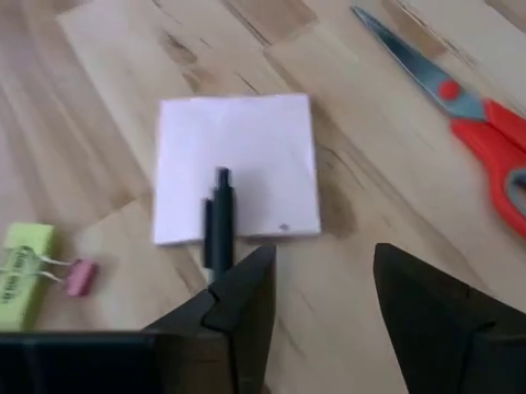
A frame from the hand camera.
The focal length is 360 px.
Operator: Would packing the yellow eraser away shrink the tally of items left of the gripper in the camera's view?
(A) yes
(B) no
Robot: A
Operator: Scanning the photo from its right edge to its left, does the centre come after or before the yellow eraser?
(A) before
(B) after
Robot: A
